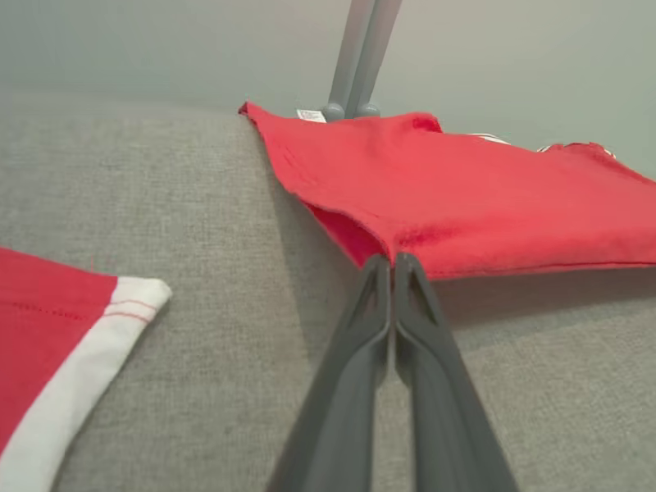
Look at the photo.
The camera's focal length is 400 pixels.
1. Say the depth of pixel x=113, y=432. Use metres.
0.128 m.
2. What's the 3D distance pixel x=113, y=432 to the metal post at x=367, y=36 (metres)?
Looks like 0.578 m.
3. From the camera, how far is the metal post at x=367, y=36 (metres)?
Its depth is about 0.566 m.
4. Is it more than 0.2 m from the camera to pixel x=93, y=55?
Yep.
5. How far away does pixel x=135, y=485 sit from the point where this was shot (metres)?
Depth: 0.119 m.
